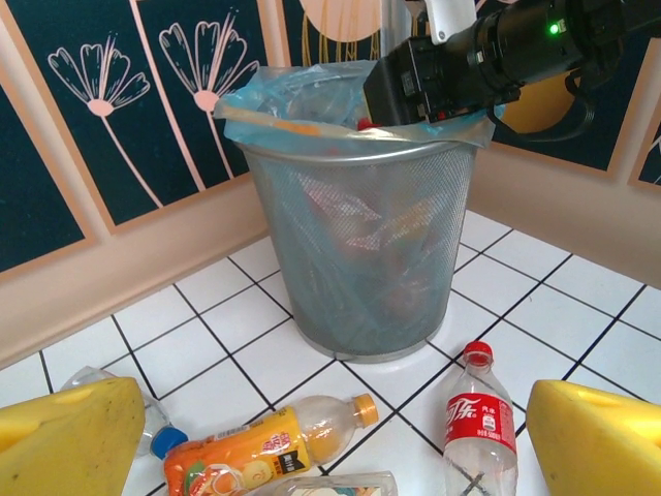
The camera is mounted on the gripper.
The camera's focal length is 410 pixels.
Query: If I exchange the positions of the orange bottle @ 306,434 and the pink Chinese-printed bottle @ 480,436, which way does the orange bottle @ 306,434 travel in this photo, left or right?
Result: Right
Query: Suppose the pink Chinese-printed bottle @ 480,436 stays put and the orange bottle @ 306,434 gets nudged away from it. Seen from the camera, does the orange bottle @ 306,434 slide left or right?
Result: Left
